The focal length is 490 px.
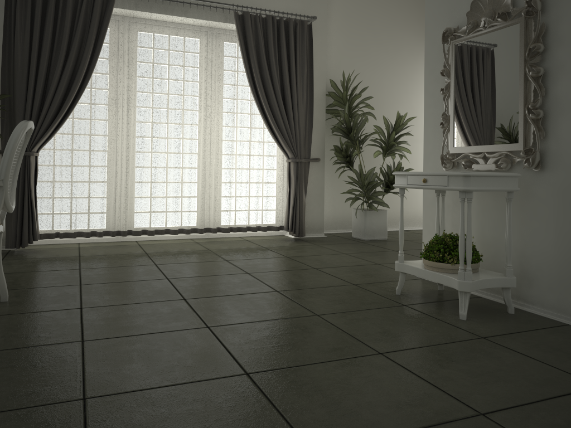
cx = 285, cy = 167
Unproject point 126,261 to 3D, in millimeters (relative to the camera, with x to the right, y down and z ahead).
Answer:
(-1376, 812, 4270)

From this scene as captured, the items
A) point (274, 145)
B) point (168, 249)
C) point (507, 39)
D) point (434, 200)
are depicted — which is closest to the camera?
point (507, 39)

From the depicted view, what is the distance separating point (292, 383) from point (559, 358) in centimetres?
120

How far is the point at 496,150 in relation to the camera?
304 centimetres

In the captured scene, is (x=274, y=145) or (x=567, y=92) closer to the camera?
(x=567, y=92)

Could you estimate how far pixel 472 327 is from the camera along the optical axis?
2.53m

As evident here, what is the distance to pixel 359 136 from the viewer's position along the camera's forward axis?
5740mm

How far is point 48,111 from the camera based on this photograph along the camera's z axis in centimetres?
466

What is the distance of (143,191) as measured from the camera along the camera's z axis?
524cm

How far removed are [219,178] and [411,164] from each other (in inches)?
115

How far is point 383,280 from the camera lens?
3654mm

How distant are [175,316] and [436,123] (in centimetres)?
228

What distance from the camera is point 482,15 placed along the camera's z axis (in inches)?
125

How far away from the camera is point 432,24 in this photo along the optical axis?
3713mm

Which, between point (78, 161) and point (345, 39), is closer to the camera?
point (78, 161)

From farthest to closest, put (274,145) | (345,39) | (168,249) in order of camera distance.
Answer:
(345,39), (274,145), (168,249)

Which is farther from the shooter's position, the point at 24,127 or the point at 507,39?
the point at 507,39

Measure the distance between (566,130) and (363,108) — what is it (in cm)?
411

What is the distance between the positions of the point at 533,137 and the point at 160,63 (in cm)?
381

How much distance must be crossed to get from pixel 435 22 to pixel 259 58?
2391mm

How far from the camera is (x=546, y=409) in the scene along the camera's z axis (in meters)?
1.66

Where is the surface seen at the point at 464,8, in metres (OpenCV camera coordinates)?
(1.24, -1.10, 3.41)

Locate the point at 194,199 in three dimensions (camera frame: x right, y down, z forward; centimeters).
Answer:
(-101, 36, 550)
